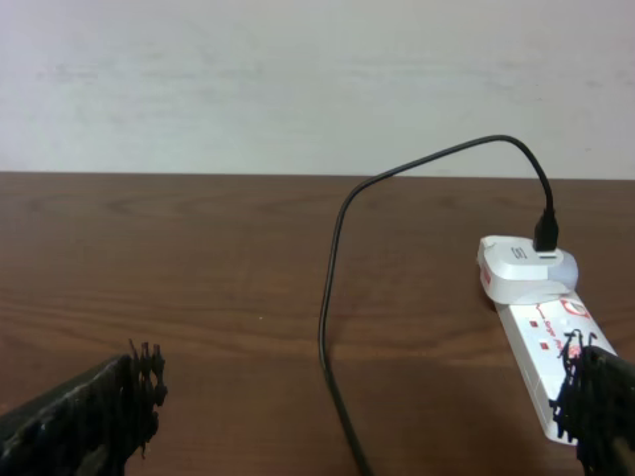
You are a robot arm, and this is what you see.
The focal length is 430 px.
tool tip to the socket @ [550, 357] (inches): 10
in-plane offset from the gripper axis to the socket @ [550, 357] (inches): right 5, down 5
